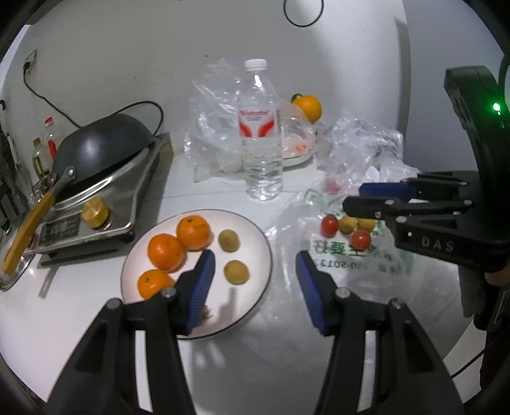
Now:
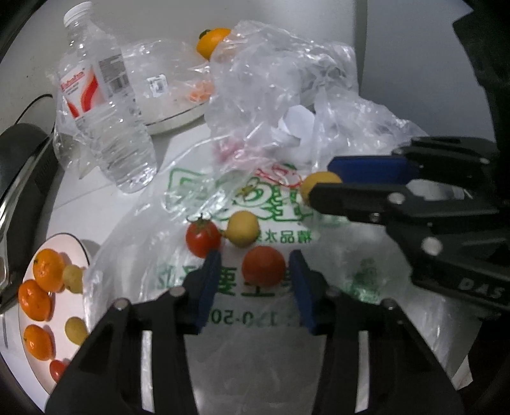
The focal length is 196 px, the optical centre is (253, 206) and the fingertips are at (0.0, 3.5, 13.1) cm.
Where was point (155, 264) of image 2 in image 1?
[298, 238]
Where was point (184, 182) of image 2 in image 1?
[313, 197]
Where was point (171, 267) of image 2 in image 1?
[307, 241]
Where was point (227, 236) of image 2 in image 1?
[339, 227]
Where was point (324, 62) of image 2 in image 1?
[387, 143]
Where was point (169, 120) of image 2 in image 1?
[286, 160]
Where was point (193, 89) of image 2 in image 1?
[302, 143]
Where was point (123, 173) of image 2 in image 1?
[257, 186]
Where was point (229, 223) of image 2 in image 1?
[341, 221]
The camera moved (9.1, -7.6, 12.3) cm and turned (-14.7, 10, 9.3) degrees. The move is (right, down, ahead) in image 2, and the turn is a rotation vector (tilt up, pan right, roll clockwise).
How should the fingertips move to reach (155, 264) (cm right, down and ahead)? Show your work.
Same point in image 1: (298, 238)
Lens distortion: too large to triangulate
Depth ≈ 13.1 cm
Right of the camera ≈ -7.5 cm
Down from the camera ≈ 4.4 cm
Offset = (right, down, depth) - fingertips = (-7.5, 4.4, 13.1) - (0.0, 3.5, 13.1) = (-7.5, 0.9, 0.0) cm
Is that point where the fingertips would close? no
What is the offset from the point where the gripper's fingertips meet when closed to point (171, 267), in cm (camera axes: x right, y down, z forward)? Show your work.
Same point in image 1: (307, 241)
Lens distortion: too large to triangulate
Depth ≈ 13.7 cm
Right of the camera ≈ -6.3 cm
Down from the camera ≈ 4.8 cm
Offset = (right, down, depth) - fingertips = (-6.3, 4.8, 13.7) - (0.0, 3.5, 13.1) = (-6.3, 1.3, 0.6) cm
Is that point where the fingertips would close? no
